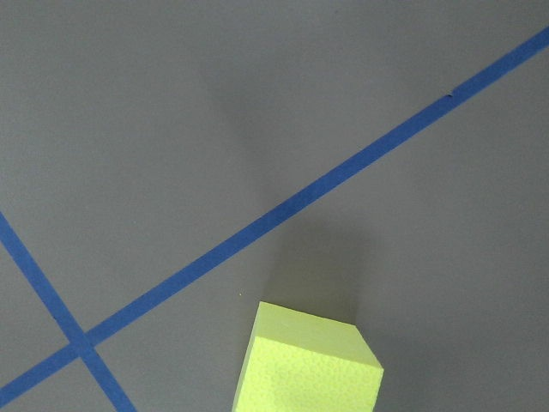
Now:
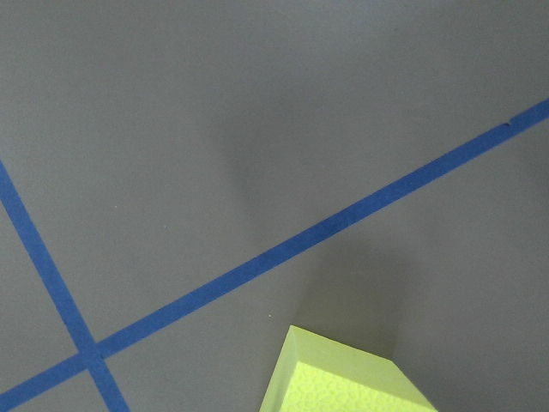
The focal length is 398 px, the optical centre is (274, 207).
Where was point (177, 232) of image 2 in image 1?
[147, 226]
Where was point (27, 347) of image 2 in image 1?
[23, 342]
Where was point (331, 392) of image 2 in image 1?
[288, 360]
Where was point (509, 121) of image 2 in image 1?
[452, 92]
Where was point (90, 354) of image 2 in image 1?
[80, 344]
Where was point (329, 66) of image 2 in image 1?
[276, 54]
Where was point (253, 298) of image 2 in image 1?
[224, 280]
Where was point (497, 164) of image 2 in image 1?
[443, 135]
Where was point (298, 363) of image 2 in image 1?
[257, 338]
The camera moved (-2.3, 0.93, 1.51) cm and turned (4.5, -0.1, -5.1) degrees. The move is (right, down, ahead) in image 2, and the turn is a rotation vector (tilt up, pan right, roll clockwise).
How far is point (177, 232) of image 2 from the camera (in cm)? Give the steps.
In image 1: (147, 226)
Lens distortion: small
Without the rotation = (147, 226) rotated by (-4.5, 0.1, 5.1) degrees = (144, 246)
Disparity in x = 144 - 177 = -33 px
Pixels from centre = 144 - 274 = -130 px
Depth = (focal length * move right - pixels from centre * move ahead) / disparity = (398 * (-2.3) - (-130) * 1.51) / (-33) = (-915.4 - (-196.3)) / (-33) = -719.1 / (-33) = 21.8 cm
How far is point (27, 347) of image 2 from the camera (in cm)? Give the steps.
In image 1: (23, 342)
Lens distortion: small
Without the rotation = (23, 342) rotated by (-4.5, 0.1, 5.1) degrees = (4, 354)
Disparity in x = 4 - 27 = -23 px
Pixels from centre = 4 - 274 = -270 px
Depth = (focal length * move right - pixels from centre * move ahead) / disparity = (398 * (-2.3) - (-270) * 1.51) / (-23) = (-915.4 - (-407.7)) / (-23) = -507.7 / (-23) = 22.1 cm
